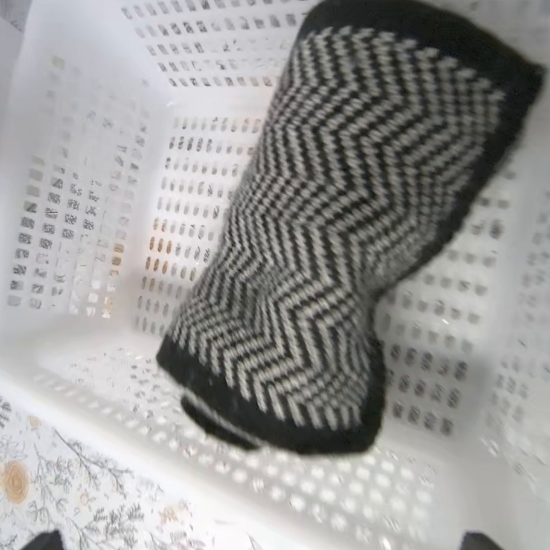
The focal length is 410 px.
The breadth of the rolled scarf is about 106 mm.
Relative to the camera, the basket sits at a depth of 283 mm.
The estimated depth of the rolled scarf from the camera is 186 mm.
